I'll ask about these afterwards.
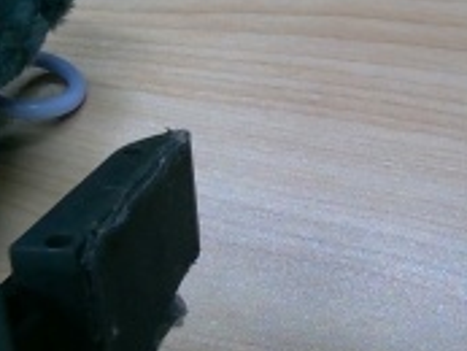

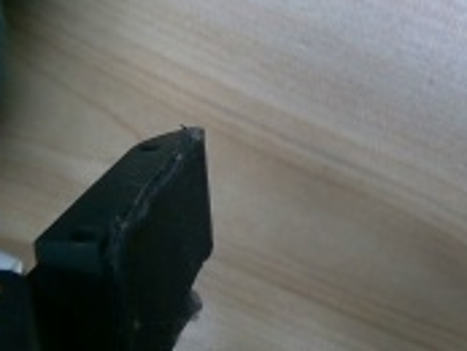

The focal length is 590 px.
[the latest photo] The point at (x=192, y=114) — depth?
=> about 13.4cm
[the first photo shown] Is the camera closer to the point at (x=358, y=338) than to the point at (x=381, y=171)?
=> yes
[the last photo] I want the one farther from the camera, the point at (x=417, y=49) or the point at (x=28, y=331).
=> the point at (x=417, y=49)
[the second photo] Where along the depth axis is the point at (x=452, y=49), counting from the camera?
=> about 12.7cm
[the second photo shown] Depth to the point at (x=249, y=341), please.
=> about 13.0cm
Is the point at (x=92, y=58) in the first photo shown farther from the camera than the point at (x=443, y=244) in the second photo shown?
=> yes
